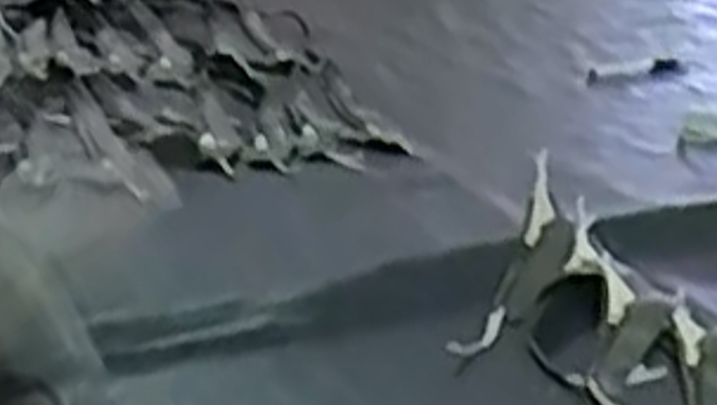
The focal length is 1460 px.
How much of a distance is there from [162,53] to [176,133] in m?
0.221

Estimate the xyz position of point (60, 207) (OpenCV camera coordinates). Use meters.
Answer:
(-0.198, 0.003, 0.970)

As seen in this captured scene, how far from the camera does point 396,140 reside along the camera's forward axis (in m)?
1.156

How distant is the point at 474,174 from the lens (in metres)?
1.128

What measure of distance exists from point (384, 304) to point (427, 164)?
0.944ft

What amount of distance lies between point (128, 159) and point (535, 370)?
0.405 meters

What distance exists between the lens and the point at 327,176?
3.641ft

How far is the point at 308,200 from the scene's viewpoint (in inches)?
42.22

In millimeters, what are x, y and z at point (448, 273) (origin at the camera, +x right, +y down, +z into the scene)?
(55, 44, 897)

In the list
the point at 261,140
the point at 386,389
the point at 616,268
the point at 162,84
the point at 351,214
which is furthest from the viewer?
the point at 162,84

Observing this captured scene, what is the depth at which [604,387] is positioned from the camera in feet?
2.588

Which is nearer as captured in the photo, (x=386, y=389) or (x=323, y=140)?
(x=386, y=389)

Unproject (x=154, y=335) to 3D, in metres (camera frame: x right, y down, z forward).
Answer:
(-0.110, 0.072, 0.791)

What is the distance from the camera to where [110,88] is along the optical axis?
1.245m

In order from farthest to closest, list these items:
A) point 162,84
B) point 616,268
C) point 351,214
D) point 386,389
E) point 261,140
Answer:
point 162,84 → point 261,140 → point 351,214 → point 616,268 → point 386,389

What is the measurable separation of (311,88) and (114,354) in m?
0.549

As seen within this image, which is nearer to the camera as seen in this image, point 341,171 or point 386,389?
point 386,389

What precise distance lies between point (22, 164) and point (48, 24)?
38.0cm

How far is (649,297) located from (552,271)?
68 millimetres

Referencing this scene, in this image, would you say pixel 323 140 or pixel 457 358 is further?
pixel 323 140

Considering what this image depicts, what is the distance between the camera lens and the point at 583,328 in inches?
33.50

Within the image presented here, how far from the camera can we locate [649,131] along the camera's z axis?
1.287m

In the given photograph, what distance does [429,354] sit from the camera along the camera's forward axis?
0.817m
